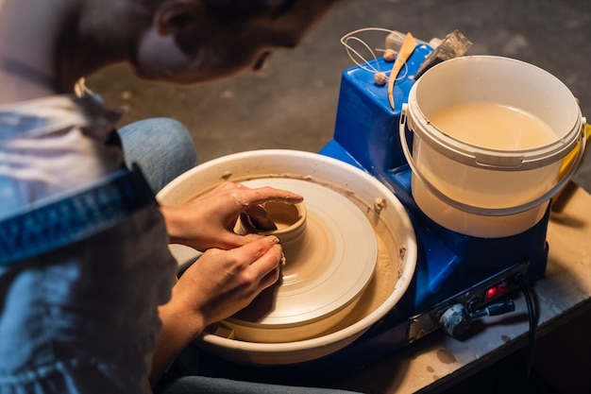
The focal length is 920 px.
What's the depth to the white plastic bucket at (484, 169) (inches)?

44.1in

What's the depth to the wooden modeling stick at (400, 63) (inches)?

52.9in

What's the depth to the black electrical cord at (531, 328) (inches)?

49.5in

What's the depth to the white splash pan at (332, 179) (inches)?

54.3in

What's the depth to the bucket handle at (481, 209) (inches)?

45.6in

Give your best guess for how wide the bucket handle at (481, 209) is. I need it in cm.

19.5cm

